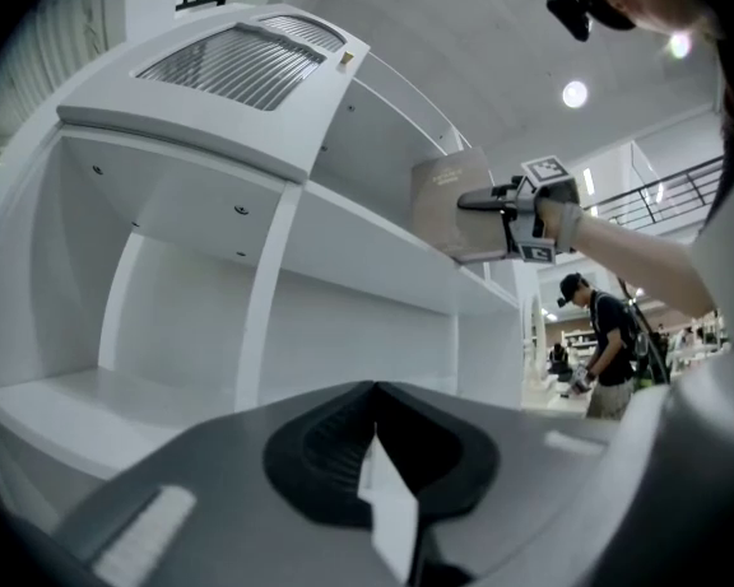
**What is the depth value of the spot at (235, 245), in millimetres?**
246 millimetres.

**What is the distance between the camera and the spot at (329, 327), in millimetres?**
448 millimetres.

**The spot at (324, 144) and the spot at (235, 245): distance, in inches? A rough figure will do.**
14 inches.

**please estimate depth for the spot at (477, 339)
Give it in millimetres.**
653 millimetres.

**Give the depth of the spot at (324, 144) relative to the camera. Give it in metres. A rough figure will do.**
0.40 metres.

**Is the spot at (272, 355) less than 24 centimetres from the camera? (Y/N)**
N.

